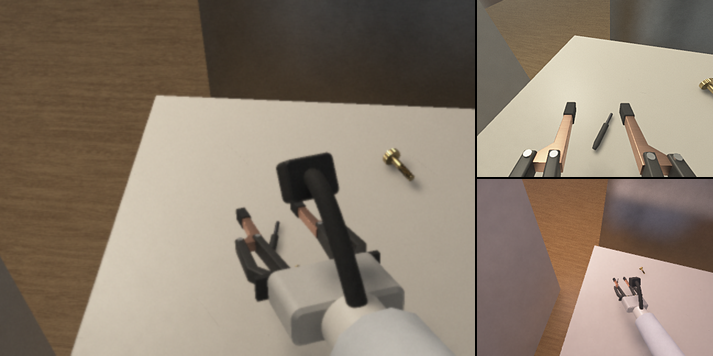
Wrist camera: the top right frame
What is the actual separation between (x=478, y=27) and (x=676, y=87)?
1.937 feet

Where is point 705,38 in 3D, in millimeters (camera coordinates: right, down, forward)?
(398, -179, 503)

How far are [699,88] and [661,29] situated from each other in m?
0.414

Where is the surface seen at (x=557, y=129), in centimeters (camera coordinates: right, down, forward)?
(-5.1, 5.6, 18.3)

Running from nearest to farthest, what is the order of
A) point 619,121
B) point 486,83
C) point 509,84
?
point 619,121 < point 486,83 < point 509,84

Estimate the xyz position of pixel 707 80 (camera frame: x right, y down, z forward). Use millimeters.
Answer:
(156, -12, 194)

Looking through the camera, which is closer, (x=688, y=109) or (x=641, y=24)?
(x=688, y=109)

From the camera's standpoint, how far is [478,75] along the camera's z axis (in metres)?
0.463

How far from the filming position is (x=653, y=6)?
0.493m

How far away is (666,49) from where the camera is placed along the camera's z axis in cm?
27.5

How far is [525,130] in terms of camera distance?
185 millimetres

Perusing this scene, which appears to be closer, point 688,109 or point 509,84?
point 688,109

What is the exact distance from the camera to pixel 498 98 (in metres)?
0.555

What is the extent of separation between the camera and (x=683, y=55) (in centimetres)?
25.9

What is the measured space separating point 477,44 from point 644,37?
2.070 feet

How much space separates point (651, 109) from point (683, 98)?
52 mm

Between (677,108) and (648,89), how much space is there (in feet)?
0.150

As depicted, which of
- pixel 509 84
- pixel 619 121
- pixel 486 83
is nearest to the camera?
pixel 619 121

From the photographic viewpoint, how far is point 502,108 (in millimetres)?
585

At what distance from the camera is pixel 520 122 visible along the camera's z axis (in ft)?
0.638

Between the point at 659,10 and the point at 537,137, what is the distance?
561mm

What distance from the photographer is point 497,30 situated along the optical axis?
0.482 meters

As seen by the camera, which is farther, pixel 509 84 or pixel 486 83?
pixel 509 84
